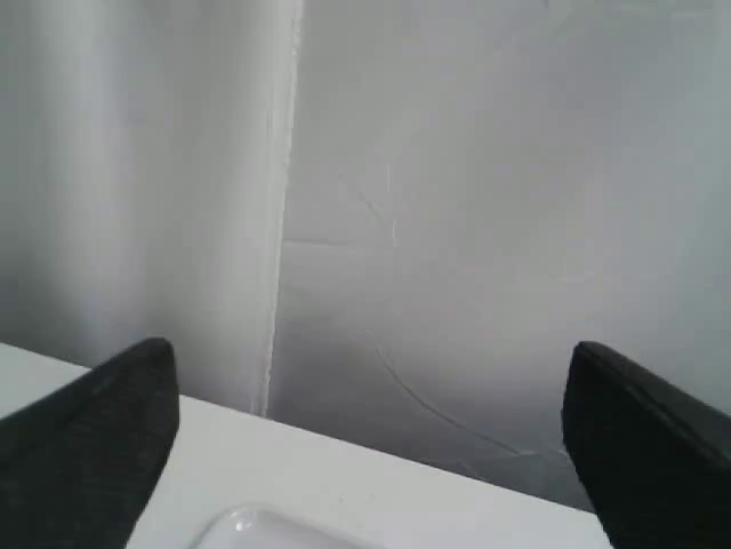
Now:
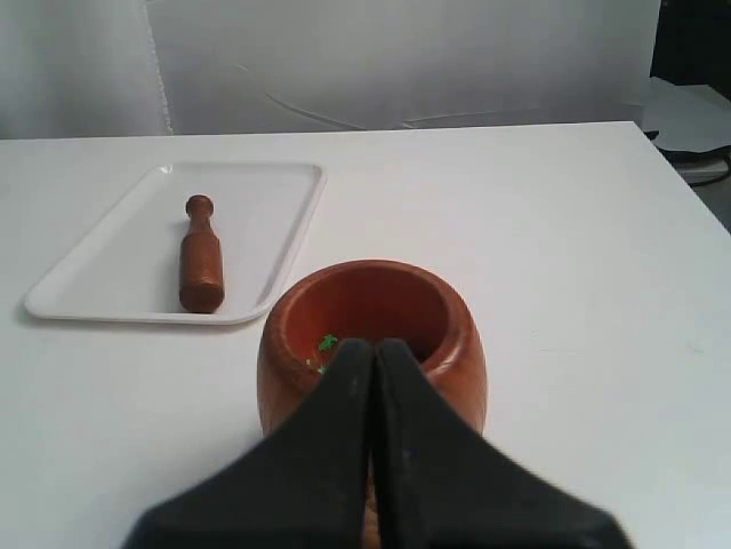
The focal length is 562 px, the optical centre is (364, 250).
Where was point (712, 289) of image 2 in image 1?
out of view
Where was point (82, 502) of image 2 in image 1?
out of view
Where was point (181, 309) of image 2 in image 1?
out of view
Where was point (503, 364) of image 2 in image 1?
out of view
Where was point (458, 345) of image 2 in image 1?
out of view
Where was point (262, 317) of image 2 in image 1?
out of view
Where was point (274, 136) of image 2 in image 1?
[392, 469]
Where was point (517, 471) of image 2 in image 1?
on the gripper
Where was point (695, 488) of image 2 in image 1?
out of view
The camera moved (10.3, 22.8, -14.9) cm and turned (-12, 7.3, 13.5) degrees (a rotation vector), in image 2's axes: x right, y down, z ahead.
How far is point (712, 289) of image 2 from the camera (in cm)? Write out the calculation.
Same point in image 1: out of view, so can't triangulate
Estimated depth ≈ 41.9 cm
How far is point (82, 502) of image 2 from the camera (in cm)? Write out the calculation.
Same point in image 1: out of view, so can't triangulate
Estimated depth ≈ 29.9 cm
